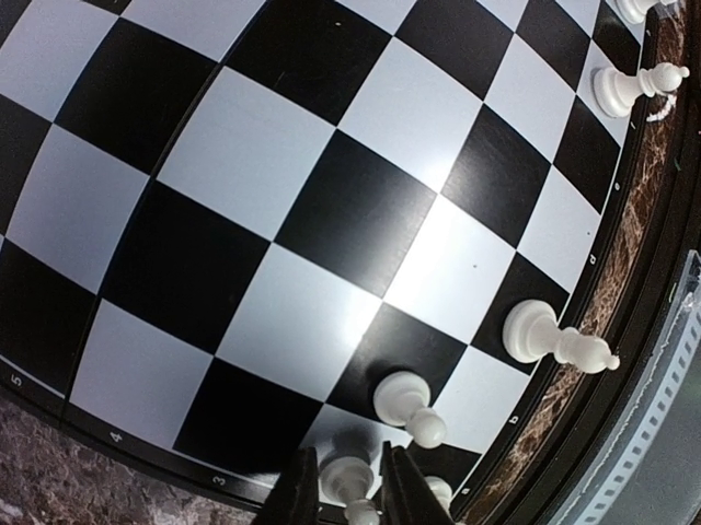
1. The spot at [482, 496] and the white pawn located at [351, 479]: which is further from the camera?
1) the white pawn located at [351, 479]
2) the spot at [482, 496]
2
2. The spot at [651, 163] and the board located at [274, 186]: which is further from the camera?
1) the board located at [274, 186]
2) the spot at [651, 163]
2
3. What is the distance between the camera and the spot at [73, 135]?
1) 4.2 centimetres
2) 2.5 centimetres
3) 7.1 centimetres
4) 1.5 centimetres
3
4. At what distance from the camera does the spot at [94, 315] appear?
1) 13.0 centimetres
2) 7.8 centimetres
2
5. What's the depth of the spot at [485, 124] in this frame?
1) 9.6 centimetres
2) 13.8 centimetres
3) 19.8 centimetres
1
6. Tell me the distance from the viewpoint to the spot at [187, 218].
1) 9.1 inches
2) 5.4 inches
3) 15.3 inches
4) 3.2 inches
4
